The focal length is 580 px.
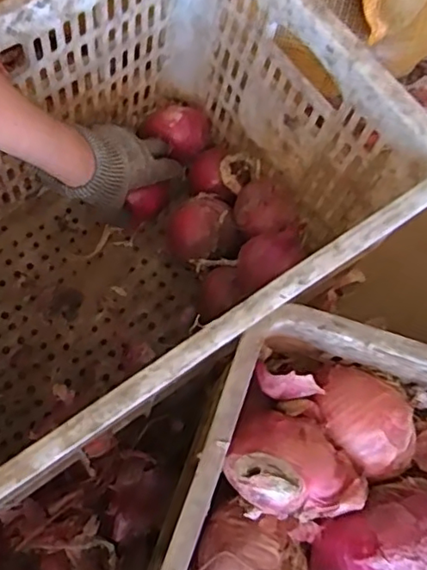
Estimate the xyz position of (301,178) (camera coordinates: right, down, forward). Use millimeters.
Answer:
(95, -119, 696)

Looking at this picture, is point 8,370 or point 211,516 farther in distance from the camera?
point 8,370

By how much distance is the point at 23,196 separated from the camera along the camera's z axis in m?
0.747

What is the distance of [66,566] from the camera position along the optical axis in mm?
606

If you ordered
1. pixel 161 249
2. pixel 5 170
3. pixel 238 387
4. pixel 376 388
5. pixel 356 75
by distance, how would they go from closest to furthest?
pixel 238 387
pixel 376 388
pixel 356 75
pixel 5 170
pixel 161 249

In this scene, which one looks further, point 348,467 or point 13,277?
point 13,277

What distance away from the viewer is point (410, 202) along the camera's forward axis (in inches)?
19.65

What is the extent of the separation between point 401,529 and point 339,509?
4.4cm

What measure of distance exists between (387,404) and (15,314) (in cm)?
45.4

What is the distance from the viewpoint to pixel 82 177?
22.69 inches

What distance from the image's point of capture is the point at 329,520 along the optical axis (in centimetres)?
46.4

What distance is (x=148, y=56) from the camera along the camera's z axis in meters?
0.701

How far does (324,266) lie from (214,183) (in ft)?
1.020

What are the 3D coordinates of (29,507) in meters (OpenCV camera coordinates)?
(-0.200, 0.243, 0.593)

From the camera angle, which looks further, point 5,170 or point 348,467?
point 5,170

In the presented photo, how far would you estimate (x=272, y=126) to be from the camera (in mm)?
686

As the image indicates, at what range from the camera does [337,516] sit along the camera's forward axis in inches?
18.05

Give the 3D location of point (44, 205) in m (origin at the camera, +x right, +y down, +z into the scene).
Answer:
(-0.230, -0.107, 0.767)

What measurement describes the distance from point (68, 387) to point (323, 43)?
0.453m

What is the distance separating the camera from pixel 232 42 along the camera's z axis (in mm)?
661

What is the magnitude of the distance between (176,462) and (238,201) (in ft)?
1.012

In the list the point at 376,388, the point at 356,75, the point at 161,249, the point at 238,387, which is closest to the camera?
the point at 238,387

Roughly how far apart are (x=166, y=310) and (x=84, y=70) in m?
0.295
